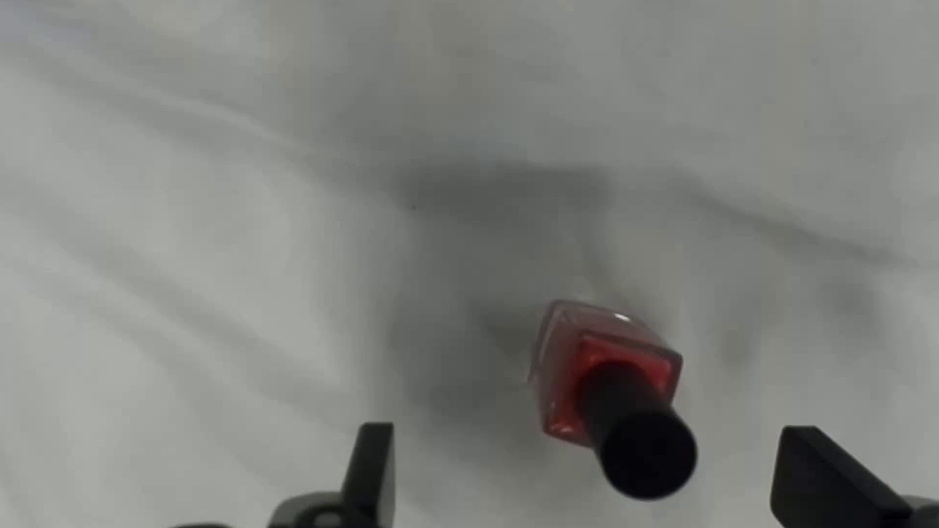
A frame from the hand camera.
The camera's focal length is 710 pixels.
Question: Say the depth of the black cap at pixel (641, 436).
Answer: The depth is 13.0 cm.

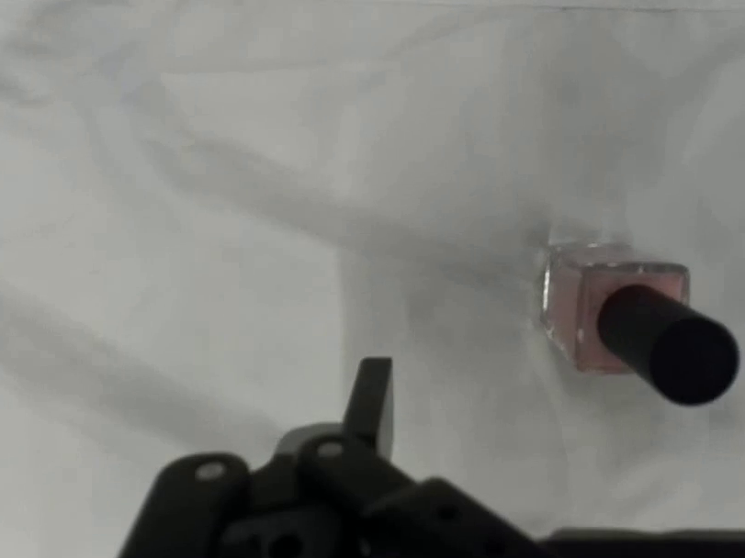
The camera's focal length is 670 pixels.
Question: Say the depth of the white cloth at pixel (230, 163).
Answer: The depth is 19.3 cm.

